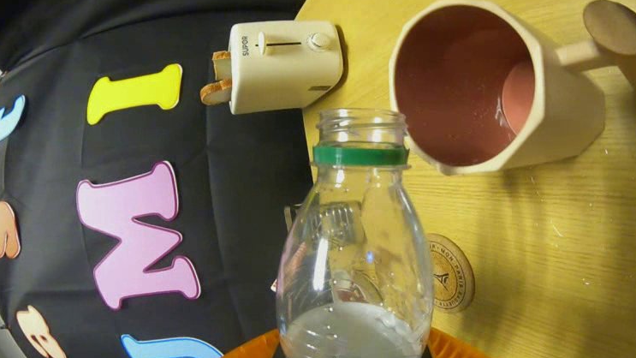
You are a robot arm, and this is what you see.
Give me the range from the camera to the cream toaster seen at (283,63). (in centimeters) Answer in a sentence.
From the viewpoint of this photo, the cream toaster seen at (283,63) is 34.7 centimeters away.
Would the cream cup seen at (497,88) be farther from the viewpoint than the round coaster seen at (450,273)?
no
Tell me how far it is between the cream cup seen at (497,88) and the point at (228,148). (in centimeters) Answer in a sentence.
The actual distance between the cream cup seen at (497,88) and the point at (228,148) is close to 59.3 centimeters.
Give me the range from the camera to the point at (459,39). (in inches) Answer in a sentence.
The camera is separated from the point at (459,39) by 4.6 inches.
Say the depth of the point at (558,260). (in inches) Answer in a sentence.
The point at (558,260) has a depth from the camera of 5.1 inches.
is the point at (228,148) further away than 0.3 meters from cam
yes
